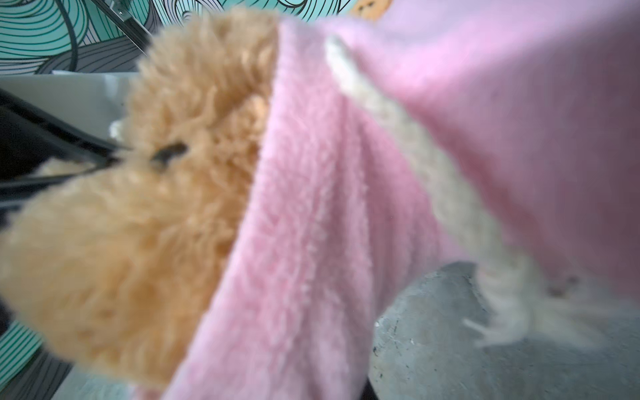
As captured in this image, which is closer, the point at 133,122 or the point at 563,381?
the point at 133,122

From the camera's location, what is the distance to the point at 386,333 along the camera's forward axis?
0.169 m

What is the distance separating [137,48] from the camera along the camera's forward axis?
1.961 feet

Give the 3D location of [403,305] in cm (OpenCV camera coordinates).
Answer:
(5.7, 7.9, 17.4)

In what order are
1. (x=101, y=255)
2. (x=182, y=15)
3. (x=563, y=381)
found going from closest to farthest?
(x=101, y=255), (x=563, y=381), (x=182, y=15)

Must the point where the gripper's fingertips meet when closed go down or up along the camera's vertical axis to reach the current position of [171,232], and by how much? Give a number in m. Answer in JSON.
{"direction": "up", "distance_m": 0.044}

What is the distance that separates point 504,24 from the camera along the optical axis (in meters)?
0.047

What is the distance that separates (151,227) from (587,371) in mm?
193

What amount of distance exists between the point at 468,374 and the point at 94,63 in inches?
33.32

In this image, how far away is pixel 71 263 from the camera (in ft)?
0.141

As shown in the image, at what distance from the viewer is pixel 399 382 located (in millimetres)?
149

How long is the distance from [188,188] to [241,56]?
0.096 feet

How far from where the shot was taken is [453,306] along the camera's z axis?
15.6 cm

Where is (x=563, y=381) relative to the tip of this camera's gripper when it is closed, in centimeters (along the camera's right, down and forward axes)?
(12.0, 3.8, 2.0)

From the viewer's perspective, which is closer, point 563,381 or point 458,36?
point 458,36

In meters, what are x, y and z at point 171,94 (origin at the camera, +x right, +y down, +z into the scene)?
(-0.036, -0.022, 0.051)

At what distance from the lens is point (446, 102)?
1.88 inches

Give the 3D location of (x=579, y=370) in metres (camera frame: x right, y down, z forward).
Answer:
(0.126, 0.083, 0.113)

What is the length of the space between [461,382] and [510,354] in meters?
0.032

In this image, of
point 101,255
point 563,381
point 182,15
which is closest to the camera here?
point 101,255

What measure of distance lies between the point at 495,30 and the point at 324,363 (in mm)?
73

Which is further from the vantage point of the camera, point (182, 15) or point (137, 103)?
point (182, 15)

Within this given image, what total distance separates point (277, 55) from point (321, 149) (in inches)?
0.86

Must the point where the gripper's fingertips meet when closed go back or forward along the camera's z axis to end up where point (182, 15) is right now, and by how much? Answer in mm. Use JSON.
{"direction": "forward", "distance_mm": 442}

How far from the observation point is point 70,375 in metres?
0.409

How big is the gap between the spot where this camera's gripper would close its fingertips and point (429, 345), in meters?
0.099

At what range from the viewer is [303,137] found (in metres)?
0.047
